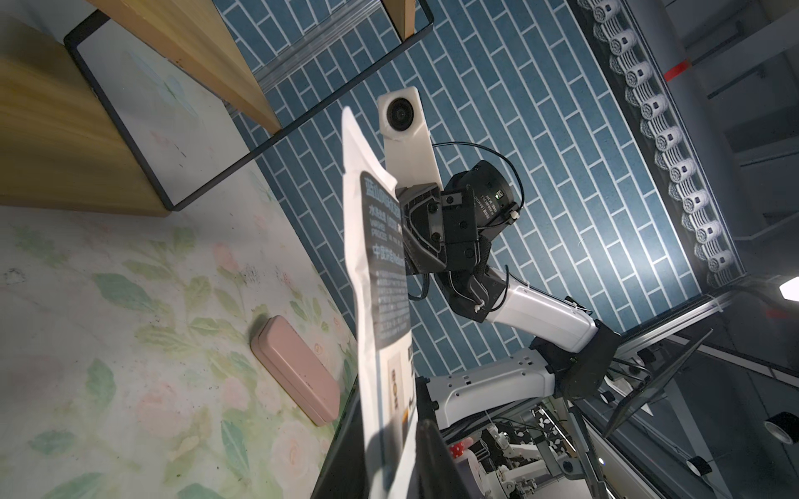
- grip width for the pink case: 6.3 cm
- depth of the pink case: 36.6 cm
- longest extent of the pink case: 15.9 cm
